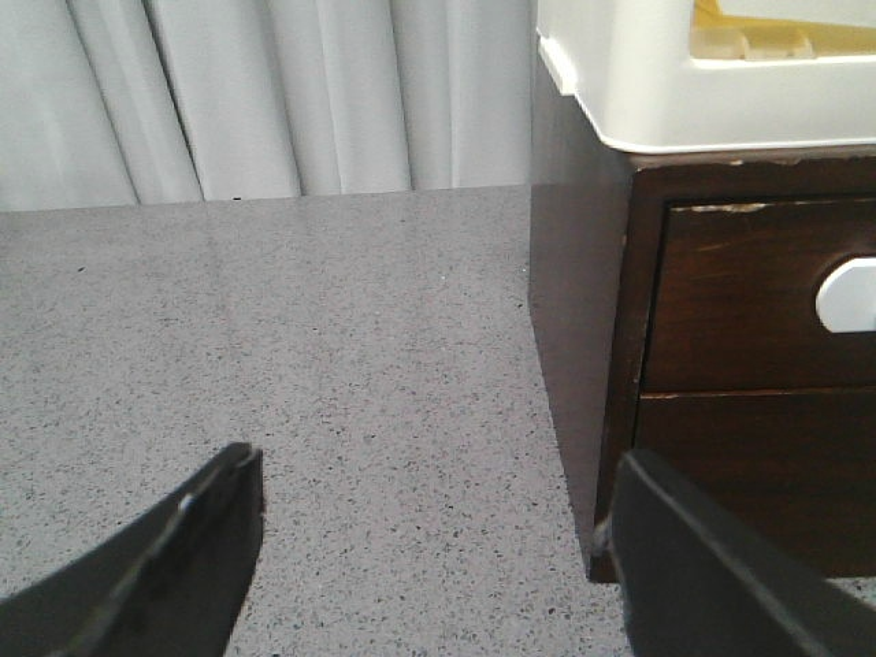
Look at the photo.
Give me the in-plane correction for aiming the gripper at the drawer at (743, 267). Reply in plain English.
For the TCP to aim directly at the drawer at (743, 267), the required in-plane correction is 10.7 cm to the right and 0.1 cm up.
Determine the axial distance between the fingertips and the drawer at (743, 267). Reply in plain English.
Measured along the approach axis, the fingertips are short of the drawer at (743, 267) by 12.4 cm.
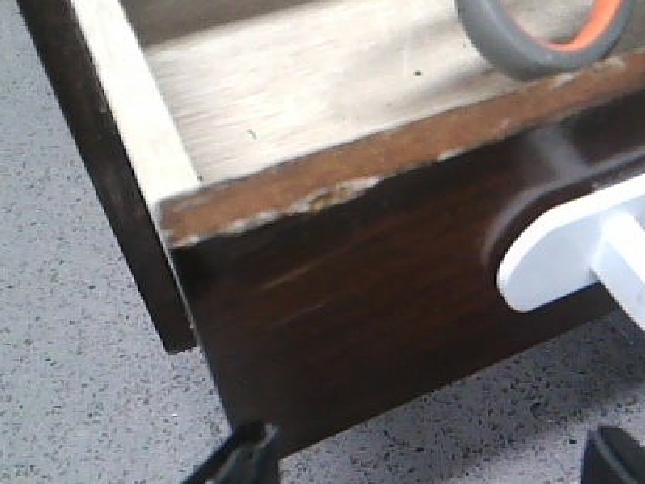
Give me the in-plane correction for aiming the gripper at the drawer at (317, 173). Reply in plain English.
For the TCP to aim directly at the drawer at (317, 173), the required in-plane correction is 1.7 cm to the left and 4.4 cm up.
Determine the axial distance between the fingertips and the drawer at (317, 173). Reply in plain English.
Measured along the approach axis, the fingertips are short of the drawer at (317, 173) by 1.5 cm.
